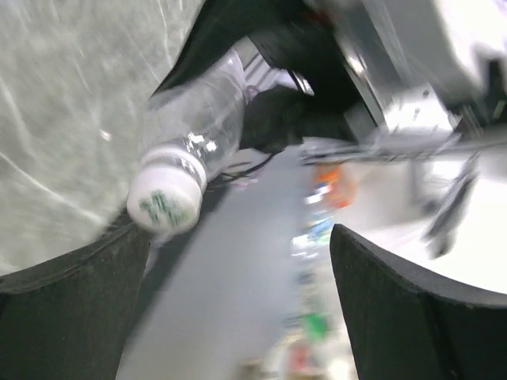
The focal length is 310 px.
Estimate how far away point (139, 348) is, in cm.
36.9
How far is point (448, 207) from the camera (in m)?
0.572
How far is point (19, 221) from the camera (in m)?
0.272
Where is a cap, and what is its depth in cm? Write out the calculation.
Location: (164, 199)
Edge pixels: (128, 197), (201, 200)
Span in pixels = sqrt((201 - 128)**2 + (200 - 197)**2) = 73 px
Real span ~ 3.0 cm
Depth = focal length * real span / span in pixels = 310 * 3.0 / 73 = 12.7 cm
